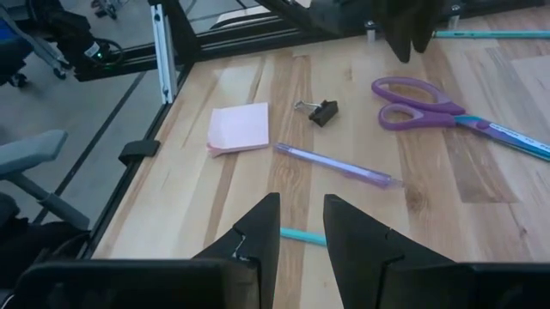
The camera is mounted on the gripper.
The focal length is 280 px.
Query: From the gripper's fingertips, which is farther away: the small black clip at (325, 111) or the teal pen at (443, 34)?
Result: teal pen
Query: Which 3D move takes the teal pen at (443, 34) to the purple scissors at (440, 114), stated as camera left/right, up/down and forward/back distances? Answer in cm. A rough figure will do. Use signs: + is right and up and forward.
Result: [-5, -12, -8]
